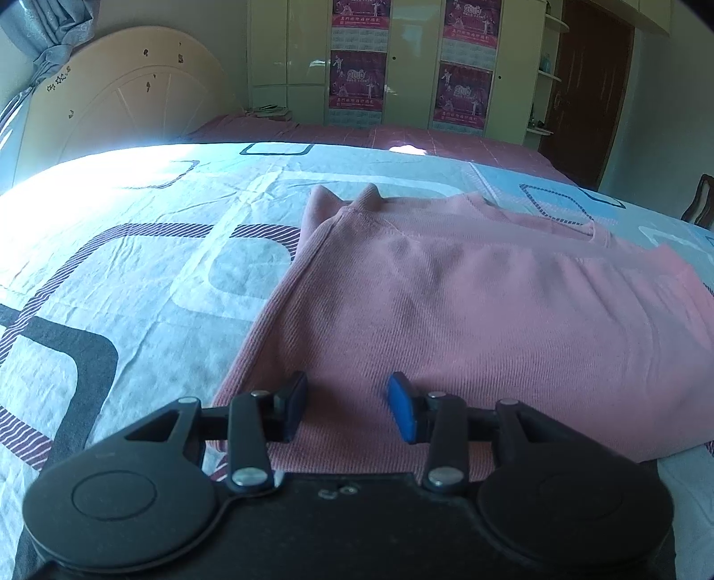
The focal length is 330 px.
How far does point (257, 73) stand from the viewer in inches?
76.86

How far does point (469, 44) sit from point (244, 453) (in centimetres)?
256.6

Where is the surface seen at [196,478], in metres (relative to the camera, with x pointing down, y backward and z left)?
(0.035, -0.055, 0.031)

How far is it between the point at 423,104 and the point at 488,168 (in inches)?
78.70

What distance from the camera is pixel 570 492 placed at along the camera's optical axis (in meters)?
0.05

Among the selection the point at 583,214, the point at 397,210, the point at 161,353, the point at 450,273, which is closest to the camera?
the point at 161,353

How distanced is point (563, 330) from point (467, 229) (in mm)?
136

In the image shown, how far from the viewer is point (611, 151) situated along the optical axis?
232.0 centimetres

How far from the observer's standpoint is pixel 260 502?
53mm

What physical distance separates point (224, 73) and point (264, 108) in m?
0.53

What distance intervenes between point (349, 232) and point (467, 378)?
149 mm

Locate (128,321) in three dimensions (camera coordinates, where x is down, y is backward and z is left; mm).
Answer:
(12, -192, 152)

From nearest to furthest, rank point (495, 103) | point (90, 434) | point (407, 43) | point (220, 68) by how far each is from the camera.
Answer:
1. point (90, 434)
2. point (220, 68)
3. point (407, 43)
4. point (495, 103)

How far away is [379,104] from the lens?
6.775ft

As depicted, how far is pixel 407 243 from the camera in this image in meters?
0.26

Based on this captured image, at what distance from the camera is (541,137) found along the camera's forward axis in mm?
2328

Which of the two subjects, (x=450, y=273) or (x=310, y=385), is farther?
(x=450, y=273)

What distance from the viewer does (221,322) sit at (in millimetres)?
200

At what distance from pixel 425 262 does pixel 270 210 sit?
0.16 m

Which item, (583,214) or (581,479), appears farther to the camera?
(583,214)

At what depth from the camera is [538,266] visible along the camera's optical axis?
23.6cm

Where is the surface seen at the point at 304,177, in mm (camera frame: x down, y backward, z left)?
(-149, -375, 54)

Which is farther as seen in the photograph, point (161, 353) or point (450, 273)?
point (450, 273)
